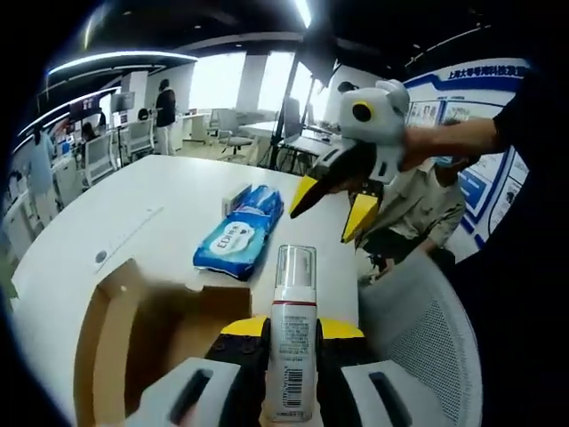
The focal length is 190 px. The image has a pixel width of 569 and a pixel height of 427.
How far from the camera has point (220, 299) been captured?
0.745ft

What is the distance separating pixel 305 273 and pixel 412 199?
0.91 metres

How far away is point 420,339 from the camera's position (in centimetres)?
20.7

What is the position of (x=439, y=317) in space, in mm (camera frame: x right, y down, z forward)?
(223, 130, 197)

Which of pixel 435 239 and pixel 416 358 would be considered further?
pixel 435 239

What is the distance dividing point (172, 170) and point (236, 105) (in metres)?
3.80

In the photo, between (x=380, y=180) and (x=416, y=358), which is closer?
(x=380, y=180)

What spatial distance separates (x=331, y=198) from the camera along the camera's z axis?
2.210 feet

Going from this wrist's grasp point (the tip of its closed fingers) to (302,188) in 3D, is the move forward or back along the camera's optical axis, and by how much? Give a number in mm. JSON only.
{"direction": "forward", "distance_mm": 69}

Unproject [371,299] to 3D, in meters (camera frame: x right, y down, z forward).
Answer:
(0.156, 0.135, 0.333)

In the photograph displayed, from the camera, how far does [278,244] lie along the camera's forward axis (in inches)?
16.98

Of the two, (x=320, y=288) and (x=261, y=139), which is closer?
(x=320, y=288)

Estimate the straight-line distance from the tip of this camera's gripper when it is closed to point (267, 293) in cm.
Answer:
21.2

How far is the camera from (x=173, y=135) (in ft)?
8.18

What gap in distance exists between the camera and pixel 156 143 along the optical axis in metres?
2.26

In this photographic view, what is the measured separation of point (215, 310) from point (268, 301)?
0.10m

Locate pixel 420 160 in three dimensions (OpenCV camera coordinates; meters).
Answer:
(0.192, -0.108, 0.221)

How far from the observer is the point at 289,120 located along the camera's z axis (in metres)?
0.83

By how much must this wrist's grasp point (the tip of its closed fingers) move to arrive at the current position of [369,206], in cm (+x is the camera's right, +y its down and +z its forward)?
(7.1, -7.3, 3.2)

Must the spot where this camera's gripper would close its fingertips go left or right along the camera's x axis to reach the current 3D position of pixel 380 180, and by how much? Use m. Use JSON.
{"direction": "right", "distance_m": 0.090}

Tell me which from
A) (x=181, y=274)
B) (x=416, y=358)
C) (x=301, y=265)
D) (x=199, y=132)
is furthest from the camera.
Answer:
(x=199, y=132)

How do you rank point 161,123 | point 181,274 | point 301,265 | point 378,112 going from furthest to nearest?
point 161,123, point 181,274, point 378,112, point 301,265

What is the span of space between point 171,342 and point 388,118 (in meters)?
0.41

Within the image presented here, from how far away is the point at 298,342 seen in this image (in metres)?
0.09

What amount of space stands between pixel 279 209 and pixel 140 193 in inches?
20.43

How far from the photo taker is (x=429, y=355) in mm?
174

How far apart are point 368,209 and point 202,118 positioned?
4.29m
